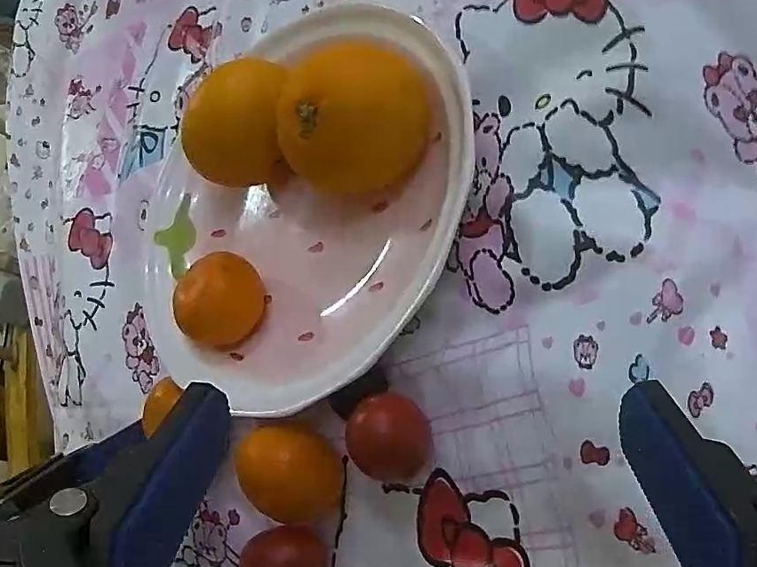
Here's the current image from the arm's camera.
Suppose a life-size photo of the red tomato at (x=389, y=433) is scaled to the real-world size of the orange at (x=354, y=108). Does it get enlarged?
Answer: yes
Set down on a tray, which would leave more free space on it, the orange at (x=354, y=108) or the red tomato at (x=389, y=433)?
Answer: the red tomato
